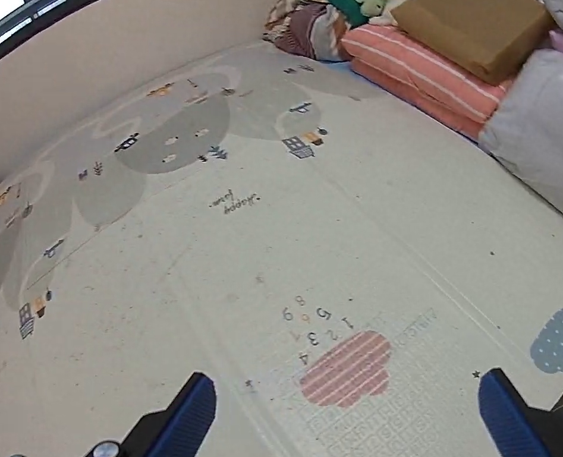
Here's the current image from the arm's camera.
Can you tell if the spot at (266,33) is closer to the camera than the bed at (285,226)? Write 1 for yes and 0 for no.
0

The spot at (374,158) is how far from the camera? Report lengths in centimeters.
86 cm

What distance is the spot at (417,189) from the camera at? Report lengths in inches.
30 in

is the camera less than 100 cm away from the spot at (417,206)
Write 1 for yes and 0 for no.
1

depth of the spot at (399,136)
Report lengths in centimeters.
91 cm

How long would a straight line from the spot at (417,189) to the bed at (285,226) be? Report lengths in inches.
12 in

